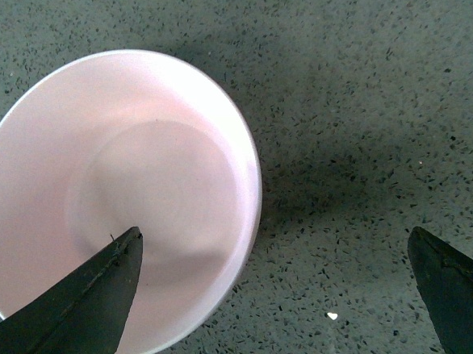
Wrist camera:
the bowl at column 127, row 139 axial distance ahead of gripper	8 centimeters
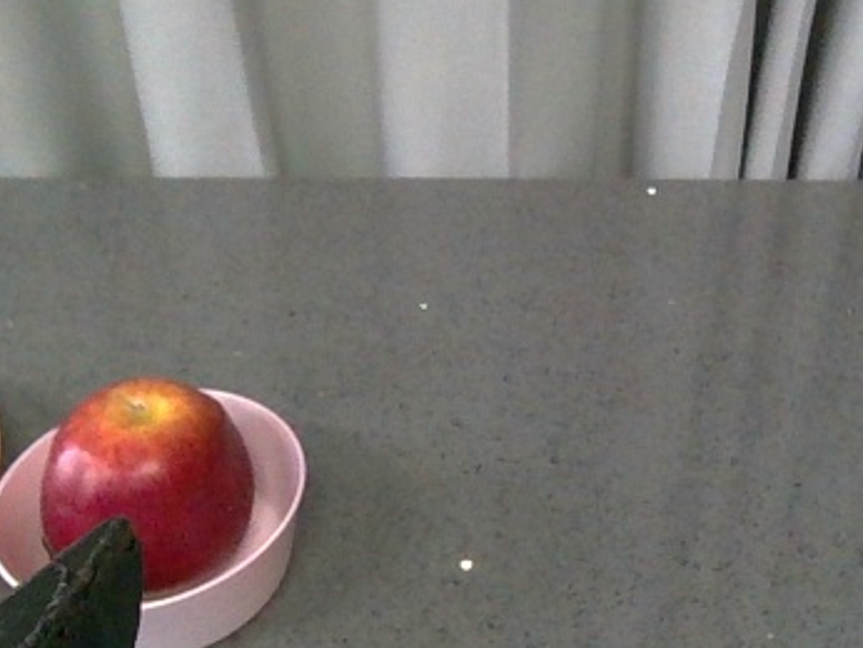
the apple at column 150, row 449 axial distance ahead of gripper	21 centimeters
